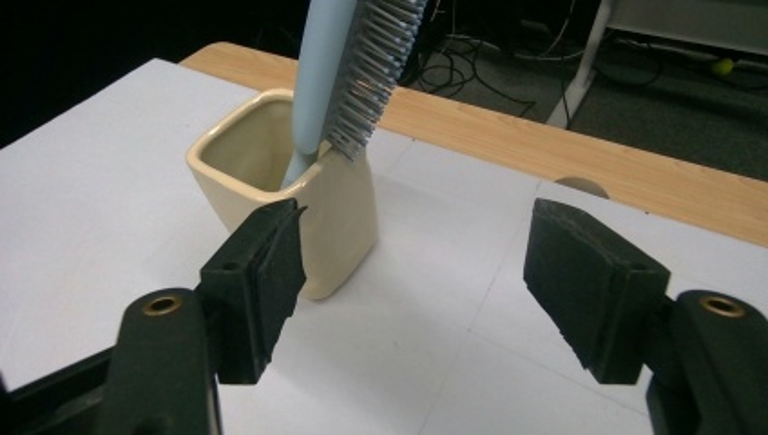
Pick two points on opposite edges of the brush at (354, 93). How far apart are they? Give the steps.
Physical size ≈ 4.2 cm
Endpoints: (297, 82), (388, 100)
Size in pixels = √((388 − 297)² + (100 − 82)²) = 93 px
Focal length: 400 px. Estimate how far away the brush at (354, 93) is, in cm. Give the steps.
Depth = focal length × physical size / size in pixels = 400 × 4.2 / 93 = 18.1 cm
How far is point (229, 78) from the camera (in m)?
0.514
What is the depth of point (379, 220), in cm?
31.1
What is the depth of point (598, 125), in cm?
137.9
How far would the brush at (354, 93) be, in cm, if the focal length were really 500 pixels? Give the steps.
Depth = focal length × physical size / size in pixels = 500 × 4.2 / 93 = 22.6 cm
